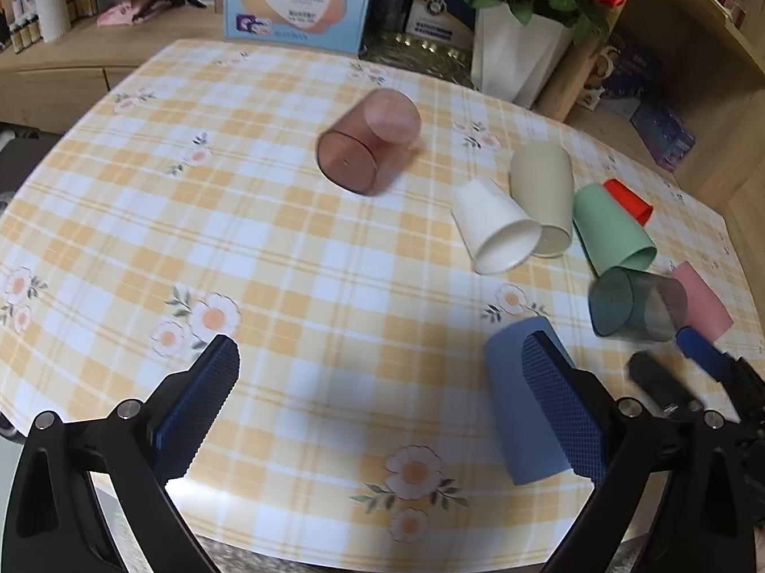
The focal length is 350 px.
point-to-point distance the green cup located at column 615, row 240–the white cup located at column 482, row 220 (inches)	6.0
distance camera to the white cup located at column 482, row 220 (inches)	10.7
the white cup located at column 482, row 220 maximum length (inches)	3.4
